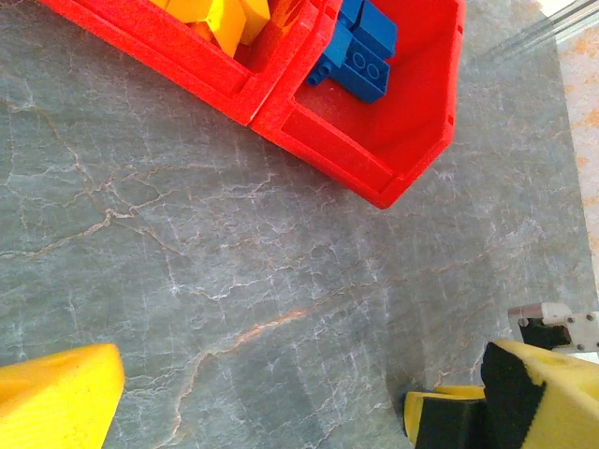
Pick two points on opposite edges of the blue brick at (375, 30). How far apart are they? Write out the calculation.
True span ≈ 3.9 cm
Edges: (359, 17), (394, 47)
Span in the image = √((394 − 359)² + (47 − 17)²) = 46 px
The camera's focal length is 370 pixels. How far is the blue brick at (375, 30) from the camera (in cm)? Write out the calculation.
Distance = focal length × true span / span in the image = 370 × 3.9 / 46 = 31.4 cm
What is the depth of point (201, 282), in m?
0.22
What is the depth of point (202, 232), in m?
0.22
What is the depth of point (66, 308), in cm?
17.8
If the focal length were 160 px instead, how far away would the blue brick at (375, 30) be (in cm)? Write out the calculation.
Distance = focal length × true span / span in the image = 160 × 3.9 / 46 = 13.6 cm
